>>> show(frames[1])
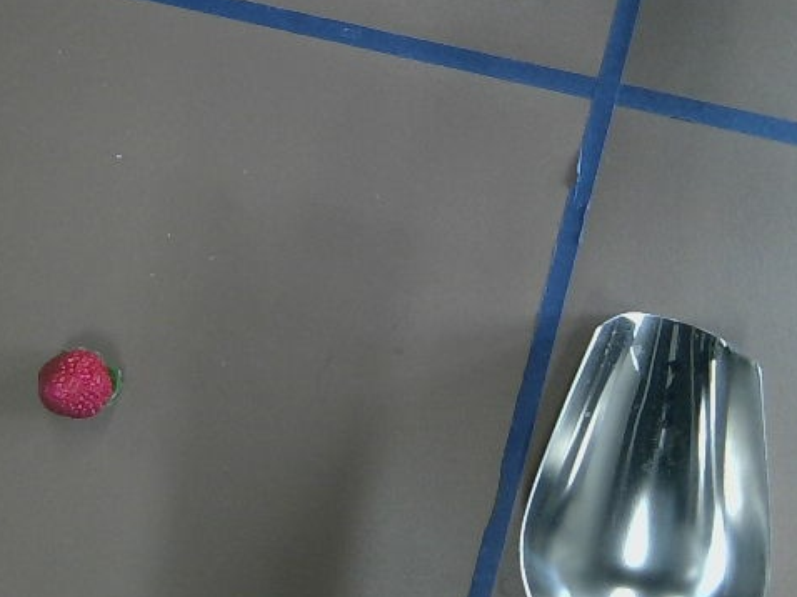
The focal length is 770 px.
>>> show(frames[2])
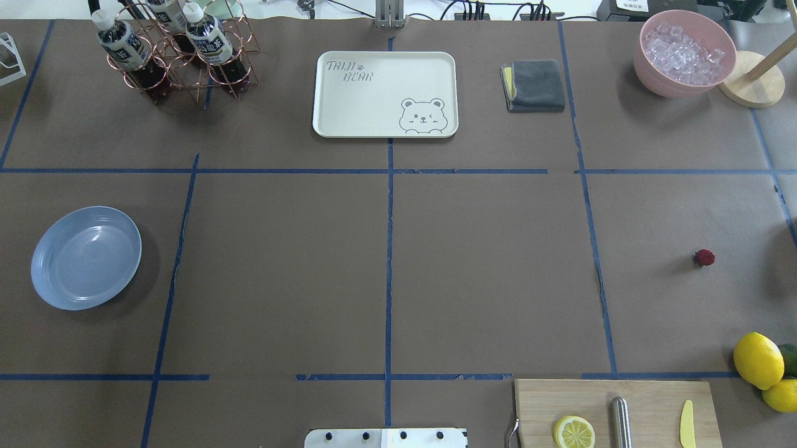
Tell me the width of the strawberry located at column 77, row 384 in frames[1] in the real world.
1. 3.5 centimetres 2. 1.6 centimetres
1. 3.5 centimetres

